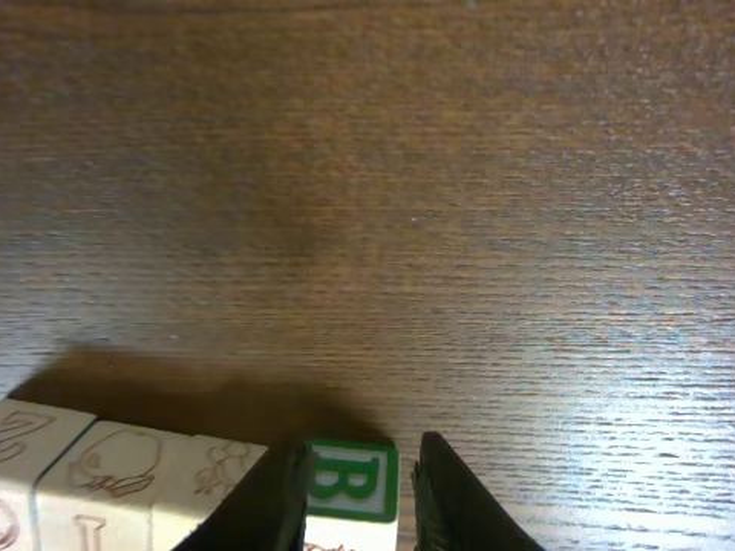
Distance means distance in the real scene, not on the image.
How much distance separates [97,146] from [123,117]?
11mm

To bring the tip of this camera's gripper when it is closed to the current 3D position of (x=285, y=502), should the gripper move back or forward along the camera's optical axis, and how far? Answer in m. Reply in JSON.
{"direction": "back", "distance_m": 0.024}

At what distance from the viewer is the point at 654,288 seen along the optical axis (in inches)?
4.95

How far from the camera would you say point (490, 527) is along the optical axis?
0.060 metres

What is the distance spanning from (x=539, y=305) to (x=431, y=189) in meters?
0.042

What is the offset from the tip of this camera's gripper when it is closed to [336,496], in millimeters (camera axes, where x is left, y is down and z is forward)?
(6, 22, 32)

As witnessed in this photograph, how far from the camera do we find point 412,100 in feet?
0.380

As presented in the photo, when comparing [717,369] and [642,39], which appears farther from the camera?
[717,369]

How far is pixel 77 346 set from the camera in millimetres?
142

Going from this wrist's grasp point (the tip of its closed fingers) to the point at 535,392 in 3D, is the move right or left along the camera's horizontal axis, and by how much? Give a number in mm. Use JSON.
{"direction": "right", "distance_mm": 48}

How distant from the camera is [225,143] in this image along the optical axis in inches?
4.79

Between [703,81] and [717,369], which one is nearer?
[703,81]

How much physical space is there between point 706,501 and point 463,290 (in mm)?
96

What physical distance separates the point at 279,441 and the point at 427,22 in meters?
0.119

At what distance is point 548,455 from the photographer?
0.467 feet

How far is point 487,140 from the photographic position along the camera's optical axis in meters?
0.118

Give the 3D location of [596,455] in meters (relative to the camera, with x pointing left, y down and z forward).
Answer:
(-0.065, 0.051, 0.141)

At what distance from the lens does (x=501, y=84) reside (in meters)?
0.114

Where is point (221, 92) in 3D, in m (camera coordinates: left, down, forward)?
(0.035, -0.044, 0.118)

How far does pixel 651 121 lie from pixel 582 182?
20mm

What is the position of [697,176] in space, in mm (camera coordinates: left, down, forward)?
(-78, -23, 117)

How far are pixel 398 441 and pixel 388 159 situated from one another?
0.080 m

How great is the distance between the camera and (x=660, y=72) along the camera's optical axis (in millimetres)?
111

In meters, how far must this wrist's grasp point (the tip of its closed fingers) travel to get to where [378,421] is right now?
0.049
